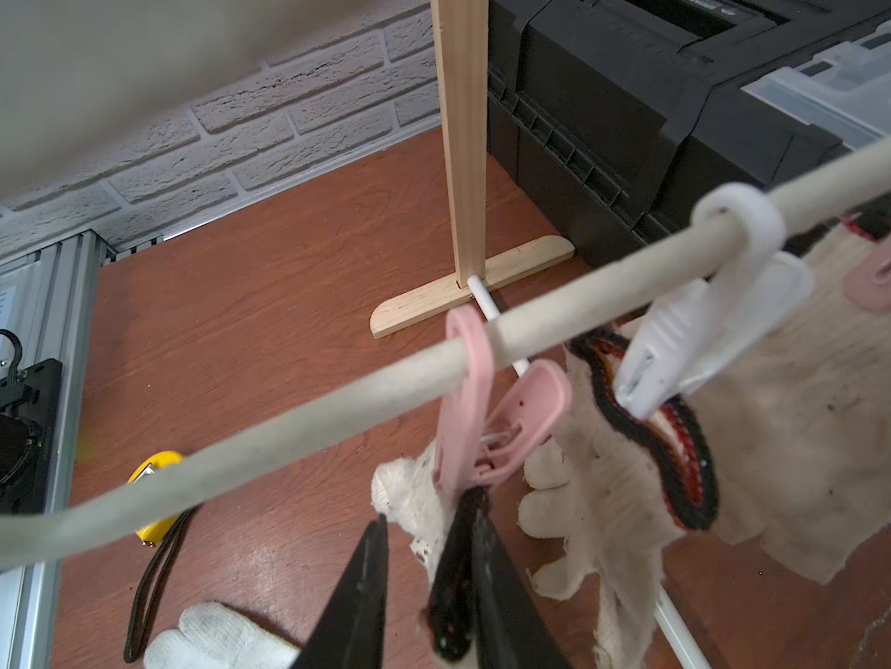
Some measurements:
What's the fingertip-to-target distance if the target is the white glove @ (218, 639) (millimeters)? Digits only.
265
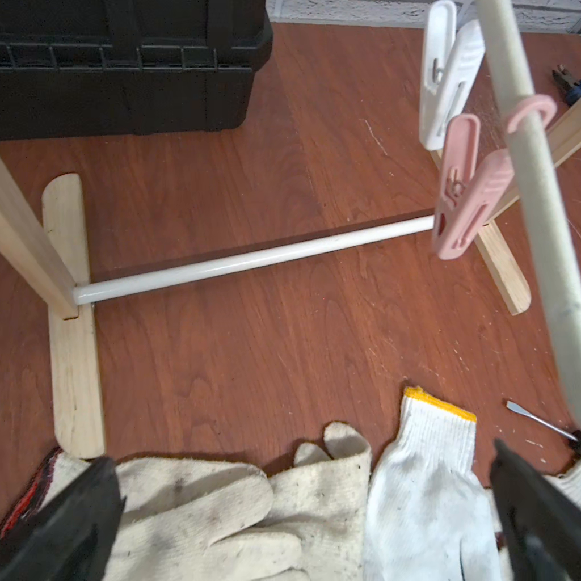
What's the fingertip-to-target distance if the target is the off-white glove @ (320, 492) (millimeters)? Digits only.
233
